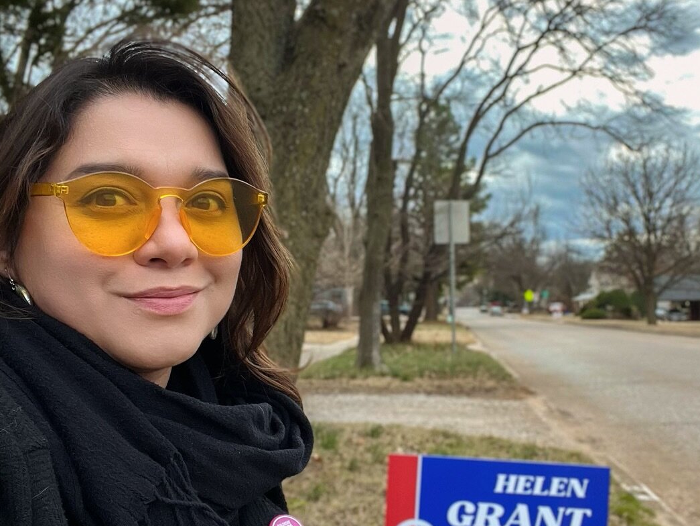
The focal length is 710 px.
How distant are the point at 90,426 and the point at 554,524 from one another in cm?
267

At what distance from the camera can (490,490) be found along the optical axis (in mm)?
3236

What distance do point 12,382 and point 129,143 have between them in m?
0.47

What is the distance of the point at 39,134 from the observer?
126cm

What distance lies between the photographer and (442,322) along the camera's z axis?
1735 inches

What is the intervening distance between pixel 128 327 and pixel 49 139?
36 centimetres

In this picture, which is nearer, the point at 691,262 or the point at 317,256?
the point at 317,256

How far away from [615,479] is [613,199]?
44.7m

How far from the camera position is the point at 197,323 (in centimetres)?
129

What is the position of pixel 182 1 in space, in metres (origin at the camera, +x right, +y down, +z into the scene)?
(-2.19, -3.43, 9.60)

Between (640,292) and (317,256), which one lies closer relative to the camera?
(317,256)

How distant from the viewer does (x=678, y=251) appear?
50048mm

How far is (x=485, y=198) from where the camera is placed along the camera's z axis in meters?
46.6

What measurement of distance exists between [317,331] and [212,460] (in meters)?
29.4

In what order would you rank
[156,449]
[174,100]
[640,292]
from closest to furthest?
[156,449] → [174,100] → [640,292]

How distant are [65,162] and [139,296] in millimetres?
267

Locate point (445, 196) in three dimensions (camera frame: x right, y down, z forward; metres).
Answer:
(3.06, -2.11, 22.59)

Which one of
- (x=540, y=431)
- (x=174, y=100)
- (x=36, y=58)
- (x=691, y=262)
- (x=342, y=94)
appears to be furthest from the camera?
(x=691, y=262)

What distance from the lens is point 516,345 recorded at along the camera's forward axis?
79.0 ft

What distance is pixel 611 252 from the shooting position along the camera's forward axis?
51592 millimetres

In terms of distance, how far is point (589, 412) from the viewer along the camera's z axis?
951 centimetres

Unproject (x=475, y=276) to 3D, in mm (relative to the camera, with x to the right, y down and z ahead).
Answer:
(8629, 952, 48154)

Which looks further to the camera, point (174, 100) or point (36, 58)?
point (36, 58)
